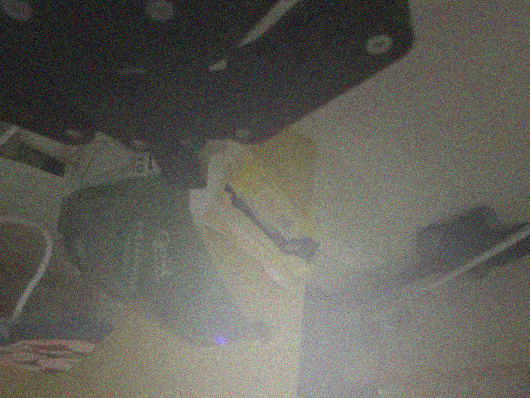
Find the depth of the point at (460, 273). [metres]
The depth is 1.118 m.
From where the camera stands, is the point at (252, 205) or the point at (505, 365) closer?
The point at (252, 205) is closer to the camera.
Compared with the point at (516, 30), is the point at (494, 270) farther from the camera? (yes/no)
Yes
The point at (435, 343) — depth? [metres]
1.177 m.
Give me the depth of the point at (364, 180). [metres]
1.041 m from the camera.
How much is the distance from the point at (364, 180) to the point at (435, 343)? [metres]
About 0.539 m apart.
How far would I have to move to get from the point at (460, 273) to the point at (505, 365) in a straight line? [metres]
approx 0.252 m
